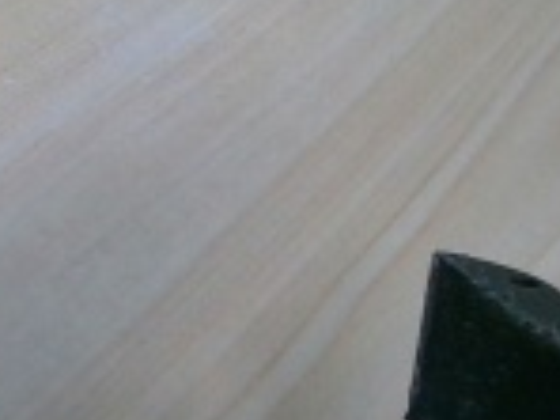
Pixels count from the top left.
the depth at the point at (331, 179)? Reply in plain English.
The range from the camera to the point at (331, 179) is 168 mm.
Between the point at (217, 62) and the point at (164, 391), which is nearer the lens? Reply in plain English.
Of the point at (217, 62) and the point at (164, 391), the one nearer the lens is the point at (164, 391).
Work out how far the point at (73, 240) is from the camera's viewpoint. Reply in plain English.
From the lens, the point at (73, 240) is about 148 mm away.
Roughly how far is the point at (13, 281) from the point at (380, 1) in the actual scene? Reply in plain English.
A straight line from the point at (13, 281) to the point at (380, 1) would be 106 mm long.
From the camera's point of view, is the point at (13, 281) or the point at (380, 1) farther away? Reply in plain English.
In this photo, of the point at (380, 1) and the point at (13, 281), the more distant one is the point at (380, 1).
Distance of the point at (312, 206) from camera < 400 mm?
yes
